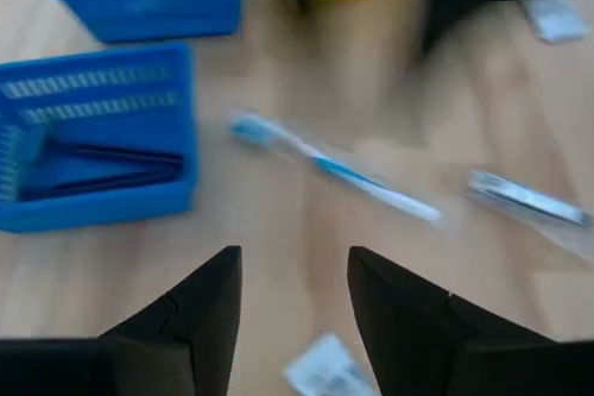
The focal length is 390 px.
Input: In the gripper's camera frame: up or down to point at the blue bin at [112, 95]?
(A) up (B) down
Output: A
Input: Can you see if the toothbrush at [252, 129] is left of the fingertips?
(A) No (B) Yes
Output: B
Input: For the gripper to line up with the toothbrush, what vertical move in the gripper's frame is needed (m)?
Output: 0.007 m up
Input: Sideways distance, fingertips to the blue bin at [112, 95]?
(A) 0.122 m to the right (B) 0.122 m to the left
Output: B
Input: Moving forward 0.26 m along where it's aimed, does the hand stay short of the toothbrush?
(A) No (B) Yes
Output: A
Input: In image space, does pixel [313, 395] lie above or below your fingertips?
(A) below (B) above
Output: A
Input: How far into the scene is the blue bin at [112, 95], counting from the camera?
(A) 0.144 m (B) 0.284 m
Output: B
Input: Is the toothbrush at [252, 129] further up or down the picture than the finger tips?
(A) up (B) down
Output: A
